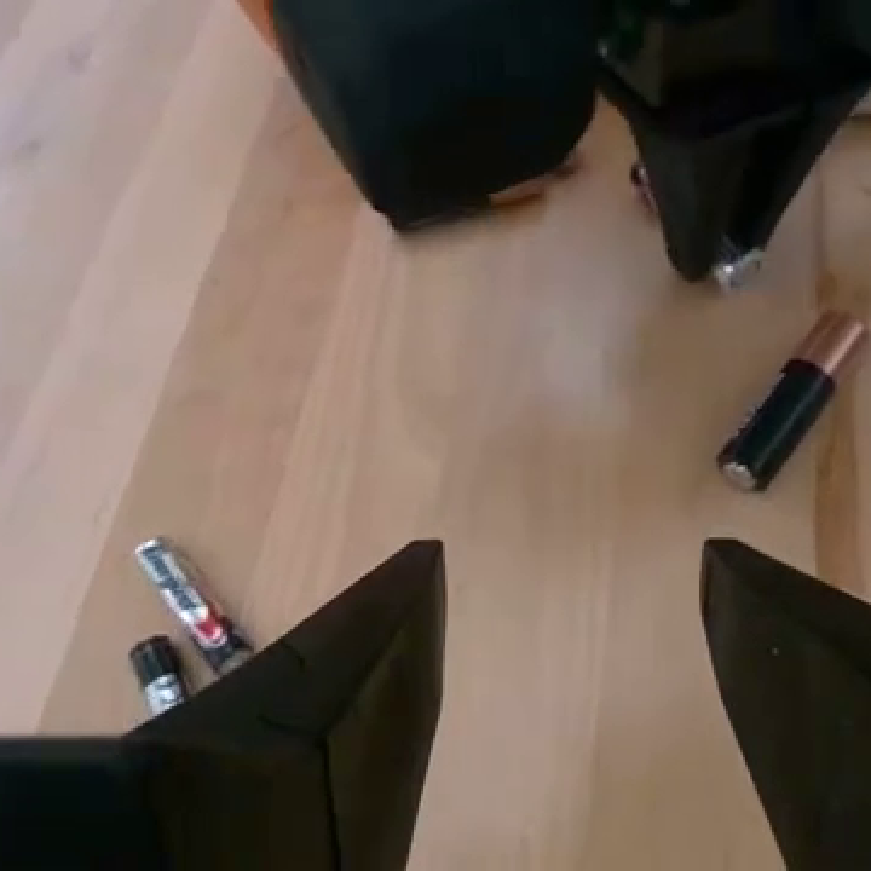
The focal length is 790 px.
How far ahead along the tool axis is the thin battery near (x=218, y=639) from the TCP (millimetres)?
66 millimetres

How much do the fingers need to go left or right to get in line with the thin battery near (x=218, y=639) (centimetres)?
8.2 centimetres left

